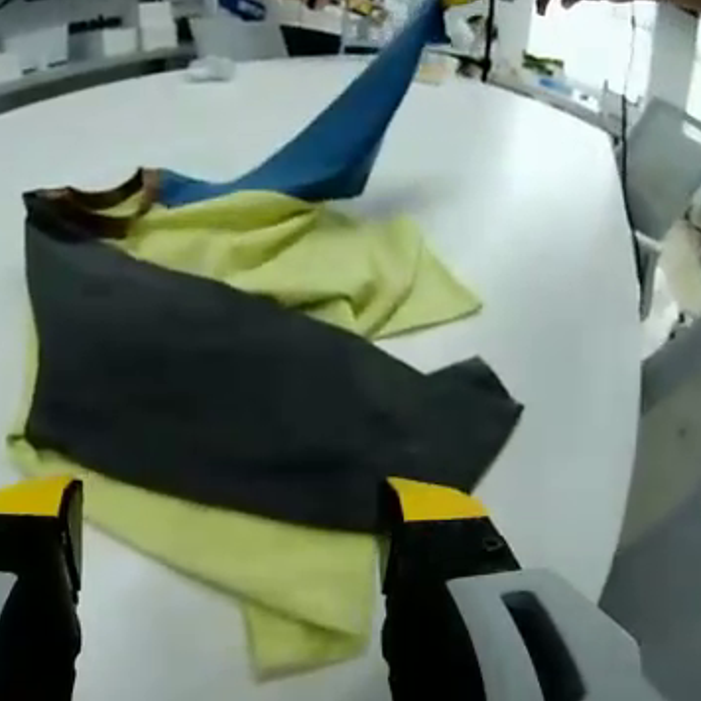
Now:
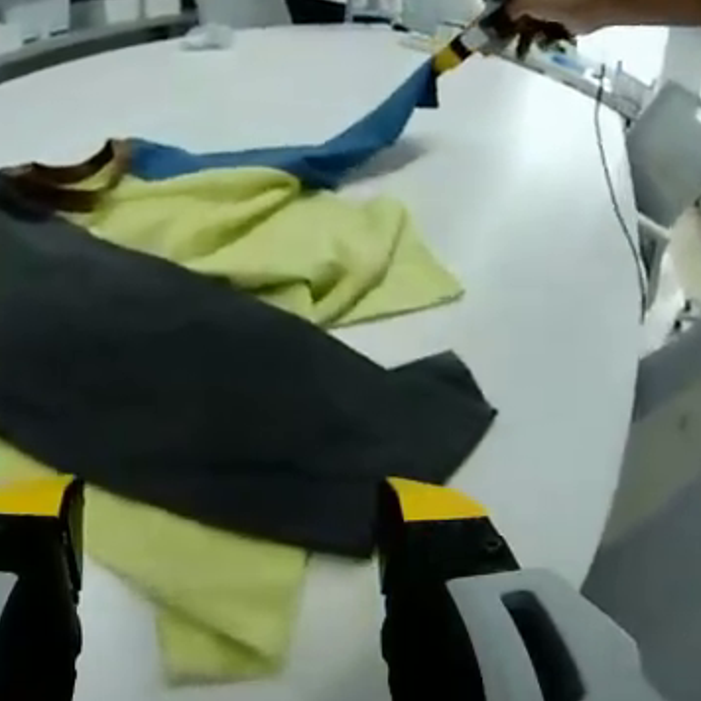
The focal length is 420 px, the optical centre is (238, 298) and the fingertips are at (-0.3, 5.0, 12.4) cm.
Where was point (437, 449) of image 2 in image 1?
[472, 443]
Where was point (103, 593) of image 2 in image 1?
[179, 594]
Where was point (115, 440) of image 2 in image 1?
[172, 449]
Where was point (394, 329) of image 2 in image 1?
[426, 340]
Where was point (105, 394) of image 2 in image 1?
[164, 406]
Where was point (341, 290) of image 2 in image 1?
[375, 306]
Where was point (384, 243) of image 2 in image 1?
[407, 262]
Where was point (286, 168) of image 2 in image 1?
[302, 194]
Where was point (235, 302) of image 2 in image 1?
[282, 318]
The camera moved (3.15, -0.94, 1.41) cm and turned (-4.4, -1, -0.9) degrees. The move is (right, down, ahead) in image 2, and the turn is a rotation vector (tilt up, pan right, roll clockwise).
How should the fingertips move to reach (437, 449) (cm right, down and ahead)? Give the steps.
Match in image 1: (472, 443)
Lens distortion: too large to triangulate
Estimated depth ≈ 17.9 cm
Right of the camera ≈ 9.7 cm
Down from the camera ≈ 7.4 cm
Offset = (right, down, depth) − fingertips = (9.7, 7.4, 17.9) − (-0.3, 5.0, 12.4) = (10.0, 2.4, 5.5) cm
If I closed now, would that point be between the fingertips? no
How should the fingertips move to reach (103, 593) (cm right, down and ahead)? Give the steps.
Match in image 1: (179, 594)
Lens distortion: too large to triangulate
Estimated depth ≈ 13.5 cm
Right of the camera ≈ -5.6 cm
Down from the camera ≈ 12.2 cm
Offset = (right, down, depth) − fingertips = (-5.6, 12.2, 13.5) − (-0.3, 5.0, 12.4) = (-5.3, 7.2, 1.1) cm
If I closed now, would that point be between the fingertips? no
